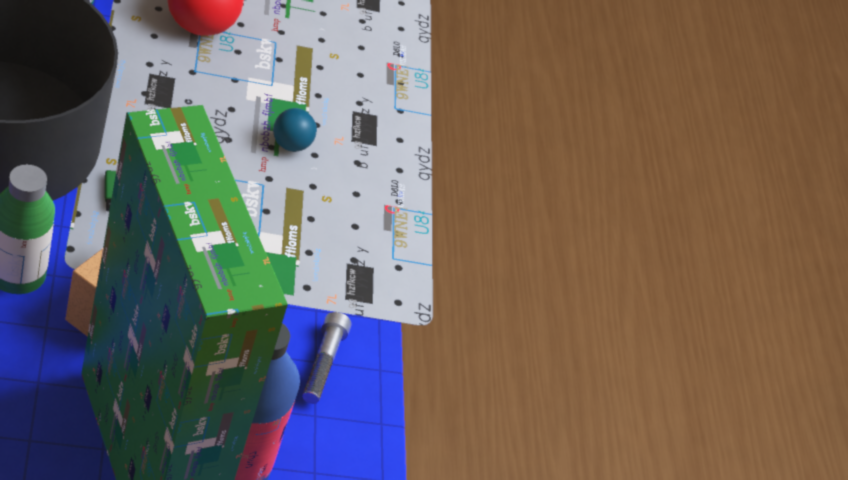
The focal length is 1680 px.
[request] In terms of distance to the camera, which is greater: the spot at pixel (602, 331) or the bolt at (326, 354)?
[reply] Farther: the spot at pixel (602, 331)
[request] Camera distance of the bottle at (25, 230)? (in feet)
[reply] It's roughly 4.6 feet from the lens.
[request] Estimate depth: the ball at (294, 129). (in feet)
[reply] Its depth is about 5.3 feet.
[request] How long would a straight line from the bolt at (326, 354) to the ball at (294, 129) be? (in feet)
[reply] My estimate is 0.9 feet.
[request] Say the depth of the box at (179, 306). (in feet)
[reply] 3.7 feet from the camera.
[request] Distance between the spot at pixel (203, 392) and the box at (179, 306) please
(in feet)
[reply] Straight line: 0.2 feet.
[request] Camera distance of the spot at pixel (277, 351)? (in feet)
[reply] Around 4.1 feet.
